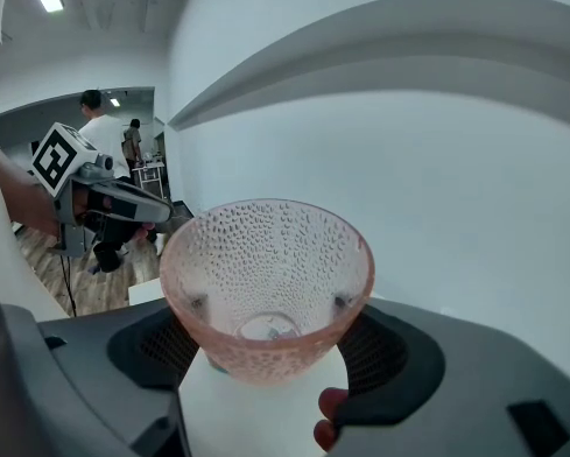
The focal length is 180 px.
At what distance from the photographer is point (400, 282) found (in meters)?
0.473

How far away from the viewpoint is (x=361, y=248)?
0.249ft

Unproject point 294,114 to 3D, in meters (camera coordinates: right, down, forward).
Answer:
(0.042, -0.436, 0.600)

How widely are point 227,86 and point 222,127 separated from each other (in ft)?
1.069

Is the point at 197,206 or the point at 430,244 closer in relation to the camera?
the point at 430,244

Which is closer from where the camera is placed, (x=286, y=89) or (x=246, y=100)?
(x=286, y=89)

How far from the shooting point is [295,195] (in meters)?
0.718

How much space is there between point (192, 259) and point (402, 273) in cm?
55.4

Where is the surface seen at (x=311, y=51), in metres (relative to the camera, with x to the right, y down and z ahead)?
(0.105, -0.587, 0.427)

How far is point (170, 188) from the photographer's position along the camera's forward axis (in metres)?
2.872

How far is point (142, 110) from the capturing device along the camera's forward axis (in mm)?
3201

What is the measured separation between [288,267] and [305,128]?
61.7cm

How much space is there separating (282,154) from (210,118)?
980 millimetres

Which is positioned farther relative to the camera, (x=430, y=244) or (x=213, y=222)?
(x=430, y=244)

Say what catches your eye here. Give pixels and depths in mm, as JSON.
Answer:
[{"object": "dimpled pink cup", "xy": [268, 265], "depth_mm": 105}]

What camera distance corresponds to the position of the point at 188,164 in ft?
6.930

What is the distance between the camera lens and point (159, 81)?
1.910 m

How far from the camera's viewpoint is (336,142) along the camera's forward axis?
515 mm
